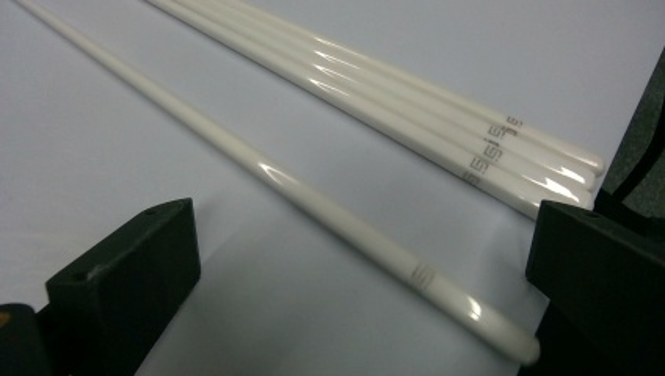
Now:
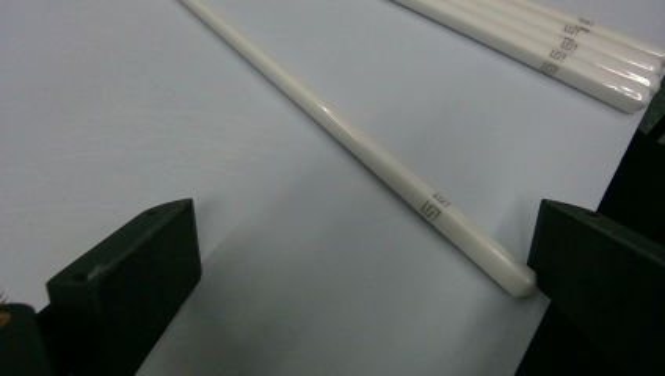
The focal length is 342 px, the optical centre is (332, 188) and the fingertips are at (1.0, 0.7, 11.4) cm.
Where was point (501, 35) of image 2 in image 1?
[418, 137]
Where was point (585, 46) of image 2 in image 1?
[512, 152]
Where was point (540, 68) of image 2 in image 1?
[462, 176]
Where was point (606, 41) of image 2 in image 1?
[534, 146]
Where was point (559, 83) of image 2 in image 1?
[483, 194]
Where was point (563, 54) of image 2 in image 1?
[486, 163]
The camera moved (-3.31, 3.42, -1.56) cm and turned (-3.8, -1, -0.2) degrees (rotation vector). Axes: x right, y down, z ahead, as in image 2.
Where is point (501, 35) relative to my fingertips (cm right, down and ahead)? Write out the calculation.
Same point in image 1: (418, 137)
Lens distortion: small
With the camera's turn undone = (418, 137) rotated by (3.8, 1, 0.2) degrees = (426, 114)
Disparity in y = 114 − 35 = 79 px
Pixels from centre = 114 − 188 = -74 px
Depth = (focal length × move down − pixels from centre × move ahead) / disparity = (342 × 3.42 − (-74) × (-1.56)) / 79 = (1169.64 − 115.44) / 79 = 1054.2 / 79 = 13.3 cm
Right of the camera = (x − centre x) × depth / focal length = (501 − 332) × 13.3 / 342 = 6.6 cm
Down from the camera = (y − centre y) × depth / focal length = (35 − 188) × 13.3 / 342 = -6.0 cm
From the fingertips = (right, down, depth) − fingertips = (6.6, -6.0, 13.3) − (1.0, 0.7, 11.4) = (5.6, -6.7, 1.9) cm
If I closed now, would that point be between the fingertips? no
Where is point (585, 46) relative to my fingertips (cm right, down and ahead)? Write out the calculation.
Same point in image 1: (512, 152)
Lens distortion: small
With the camera's turn undone = (512, 152) rotated by (3.8, 1, 0.2) degrees = (522, 129)
Disparity in y = 129 − 46 = 83 px
Pixels from centre = 129 − 188 = -59 px
Depth = (focal length × move down − pixels from centre × move ahead) / disparity = (342 × 3.42 − (-59) × (-1.56)) / 83 = (1169.64 − 92.04) / 83 = 1077.6 / 83 = 13.0 cm
Right of the camera = (x − centre x) × depth / focal length = (585 − 332) × 13.0 / 342 = 9.6 cm
Down from the camera = (y − centre y) × depth / focal length = (46 − 188) × 13.0 / 342 = -5.4 cm
From the fingertips = (right, down, depth) − fingertips = (9.6, -5.4, 13.0) − (1.0, 0.7, 11.4) = (8.6, -6.1, 1.6) cm
If I closed now, would that point be between the fingertips? no
